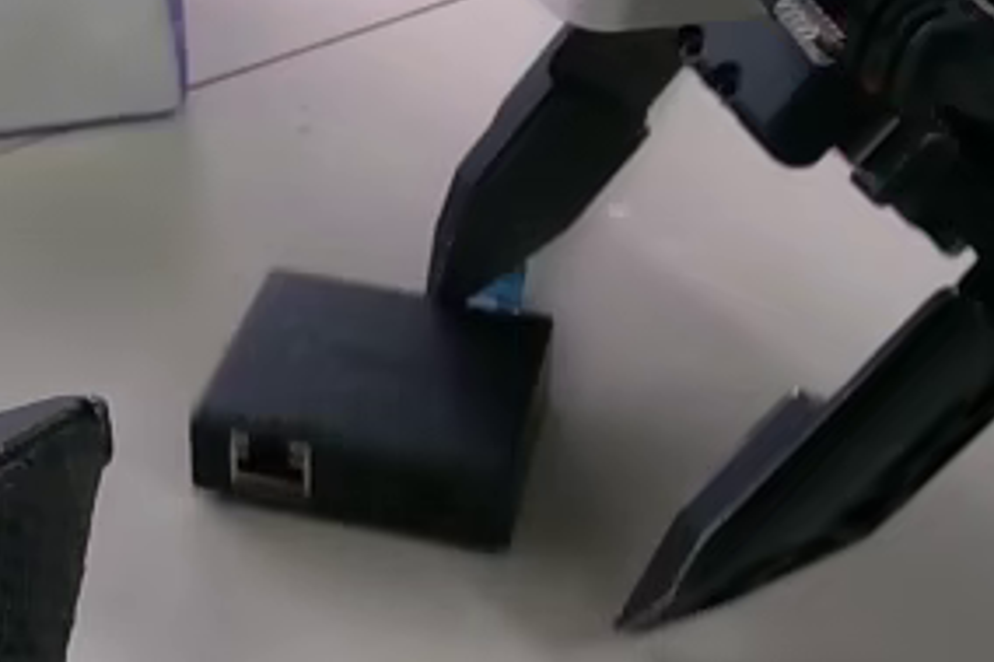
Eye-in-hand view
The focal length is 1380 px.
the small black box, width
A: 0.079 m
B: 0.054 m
B
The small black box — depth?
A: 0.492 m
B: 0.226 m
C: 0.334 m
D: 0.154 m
B
